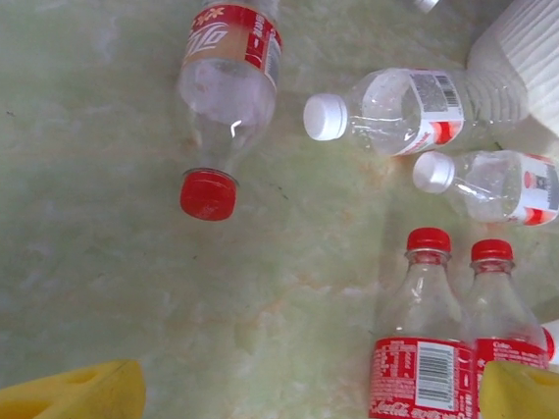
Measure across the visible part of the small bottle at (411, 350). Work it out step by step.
True size ≈ 5.5 cm
Endpoints: (375, 347), (473, 355)
Apparent size = √((473 - 375)² + (355 - 347)²) = 98 px
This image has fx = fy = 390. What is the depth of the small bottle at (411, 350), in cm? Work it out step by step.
Depth = focal length × true size / apparent size = 390 × 5.5 / 98 = 21.9 cm
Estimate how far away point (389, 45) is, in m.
0.390
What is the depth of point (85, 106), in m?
0.234
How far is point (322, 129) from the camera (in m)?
0.264
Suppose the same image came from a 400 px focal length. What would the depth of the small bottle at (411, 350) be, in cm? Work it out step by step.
Depth = focal length × true size / apparent size = 400 × 5.5 / 98 = 22.4 cm
